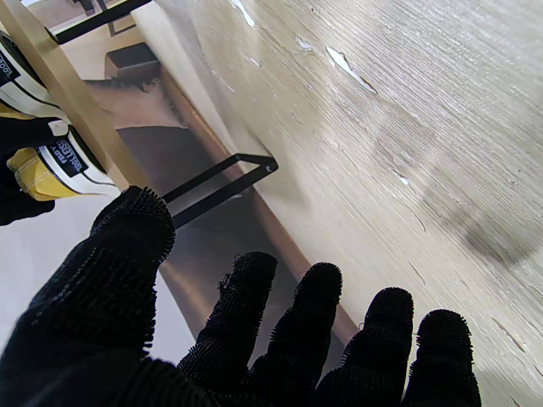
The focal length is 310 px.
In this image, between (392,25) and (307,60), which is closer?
(392,25)

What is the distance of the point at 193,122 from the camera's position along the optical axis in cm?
65.4

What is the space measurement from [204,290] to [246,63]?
35.0 cm

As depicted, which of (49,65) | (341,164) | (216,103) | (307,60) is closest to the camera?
(307,60)

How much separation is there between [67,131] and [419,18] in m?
0.284

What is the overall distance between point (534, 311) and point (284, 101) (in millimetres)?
205

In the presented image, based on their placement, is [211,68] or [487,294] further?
[211,68]

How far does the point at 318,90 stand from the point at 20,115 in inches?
10.27

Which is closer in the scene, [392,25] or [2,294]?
[392,25]

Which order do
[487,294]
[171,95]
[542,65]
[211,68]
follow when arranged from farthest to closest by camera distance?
[171,95] > [211,68] > [487,294] > [542,65]

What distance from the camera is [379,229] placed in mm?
224

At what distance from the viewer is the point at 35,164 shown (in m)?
0.266

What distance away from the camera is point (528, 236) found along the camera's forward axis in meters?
0.119

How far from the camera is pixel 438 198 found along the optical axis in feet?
0.501

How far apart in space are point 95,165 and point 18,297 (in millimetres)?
386

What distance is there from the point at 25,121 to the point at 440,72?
0.952 ft

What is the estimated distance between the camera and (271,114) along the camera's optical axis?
0.975ft

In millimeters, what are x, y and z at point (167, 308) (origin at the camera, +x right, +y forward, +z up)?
(-168, 483, -169)

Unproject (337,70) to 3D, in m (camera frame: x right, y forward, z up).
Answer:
(0.035, 0.169, 0.071)

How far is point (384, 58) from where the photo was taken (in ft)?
0.446

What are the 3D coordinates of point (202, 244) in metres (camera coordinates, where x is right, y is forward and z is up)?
(-0.121, 0.530, -0.071)

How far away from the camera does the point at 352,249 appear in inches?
11.64

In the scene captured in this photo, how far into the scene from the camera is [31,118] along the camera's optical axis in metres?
0.273
